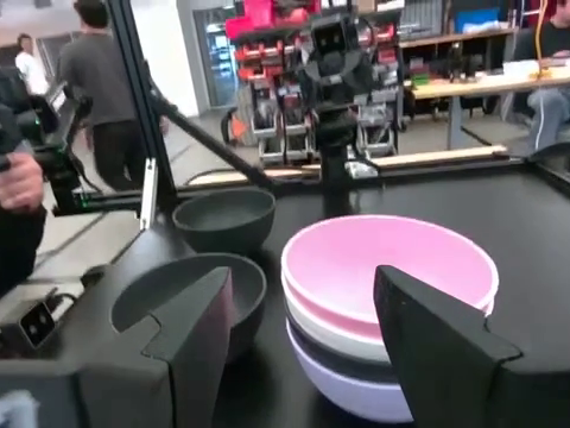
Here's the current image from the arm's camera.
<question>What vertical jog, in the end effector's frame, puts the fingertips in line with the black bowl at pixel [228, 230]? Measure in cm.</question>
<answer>For the arm to point straight at the black bowl at pixel [228, 230], its up/down shift in the tool frame is 13.2 cm down.</answer>
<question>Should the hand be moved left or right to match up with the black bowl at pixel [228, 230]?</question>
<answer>That's left.</answer>
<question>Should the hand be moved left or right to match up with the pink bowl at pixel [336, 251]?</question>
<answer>That's right.</answer>
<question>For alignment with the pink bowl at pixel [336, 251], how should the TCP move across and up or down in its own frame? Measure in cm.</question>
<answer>In the gripper's own frame, pointing the fingers straight at the pink bowl at pixel [336, 251] calls for a shift of 5.2 cm right and 9.3 cm down.</answer>
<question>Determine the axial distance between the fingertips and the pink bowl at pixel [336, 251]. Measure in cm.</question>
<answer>21.5 cm or so.</answer>
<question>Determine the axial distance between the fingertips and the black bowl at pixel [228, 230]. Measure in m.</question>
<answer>The black bowl at pixel [228, 230] is 0.358 m ahead.</answer>
